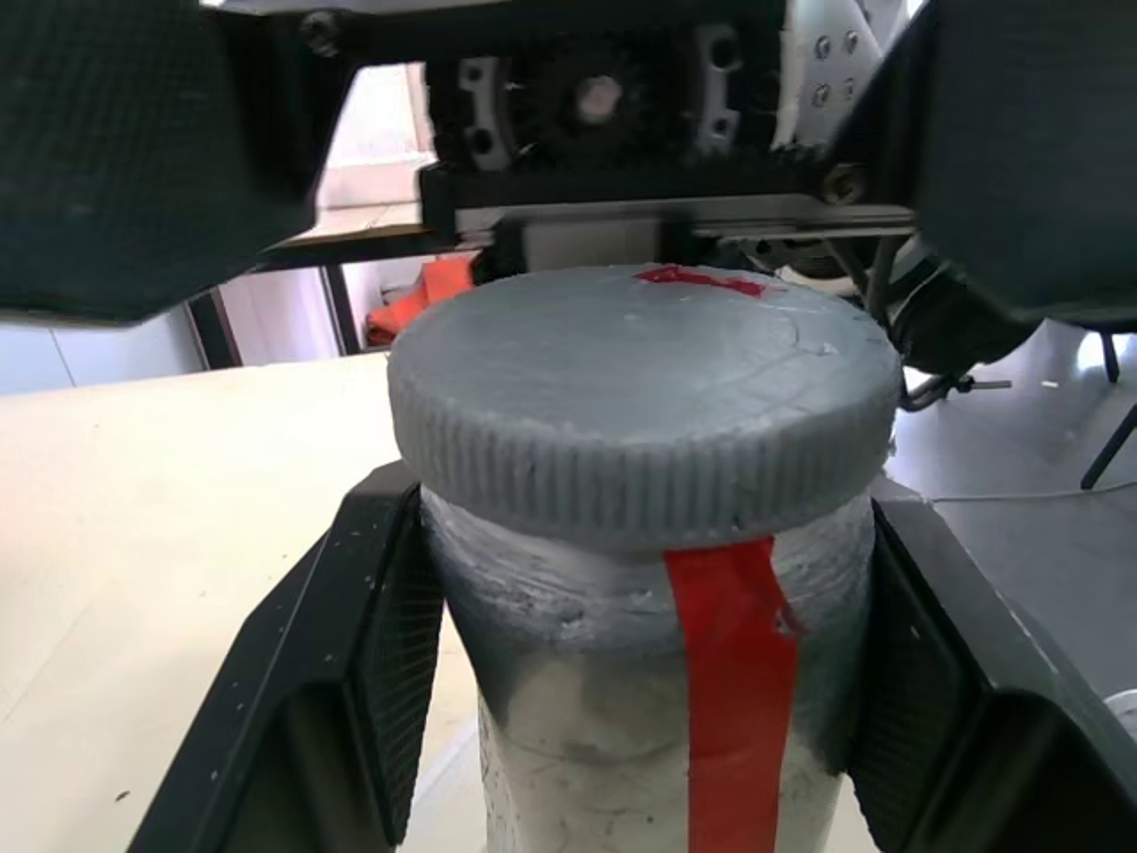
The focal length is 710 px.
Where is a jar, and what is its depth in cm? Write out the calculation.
Position in the image: (640, 749)
Edges: (434, 558), (871, 558)
Size in pixels = 871 - 434 = 437 px
Physical size ≈ 4.4 cm
Depth = focal length · physical size / size in pixels = 710 · 4.4 / 437 = 7.1 cm
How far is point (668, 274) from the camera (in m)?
0.09
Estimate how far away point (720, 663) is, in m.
0.06
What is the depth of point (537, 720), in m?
0.07
